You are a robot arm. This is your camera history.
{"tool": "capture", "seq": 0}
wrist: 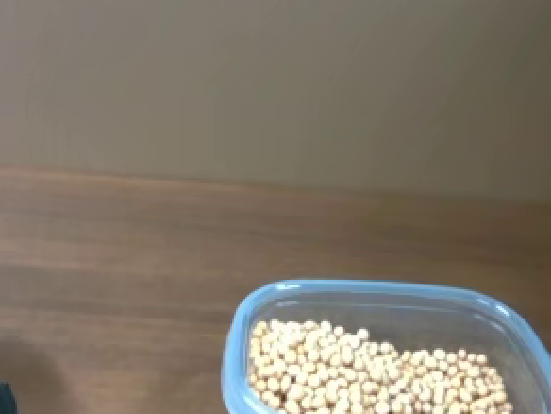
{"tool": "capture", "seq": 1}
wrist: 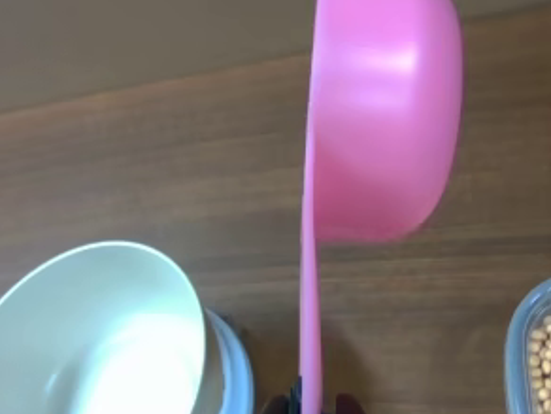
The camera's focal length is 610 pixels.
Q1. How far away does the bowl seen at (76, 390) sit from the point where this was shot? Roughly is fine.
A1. About 42cm

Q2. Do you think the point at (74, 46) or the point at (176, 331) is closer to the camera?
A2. The point at (176, 331)

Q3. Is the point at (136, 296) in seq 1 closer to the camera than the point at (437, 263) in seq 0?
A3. Yes

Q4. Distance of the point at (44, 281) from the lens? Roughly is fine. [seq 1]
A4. About 40cm

